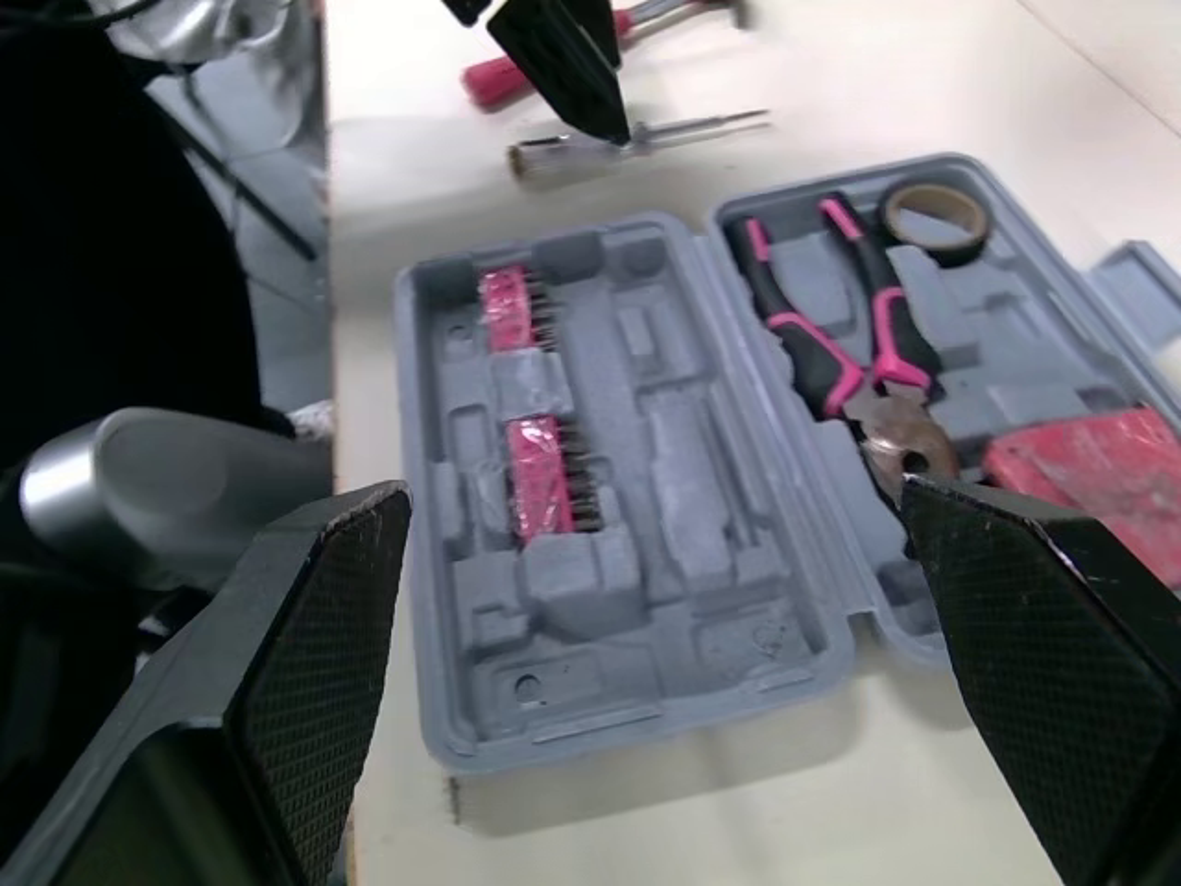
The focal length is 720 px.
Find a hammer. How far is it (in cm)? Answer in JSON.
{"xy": [493, 82], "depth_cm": 38.2}
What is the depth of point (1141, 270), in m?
0.239
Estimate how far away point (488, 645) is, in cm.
21.3
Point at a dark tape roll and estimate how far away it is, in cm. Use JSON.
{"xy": [932, 198], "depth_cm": 29.4}
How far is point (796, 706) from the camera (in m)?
0.202
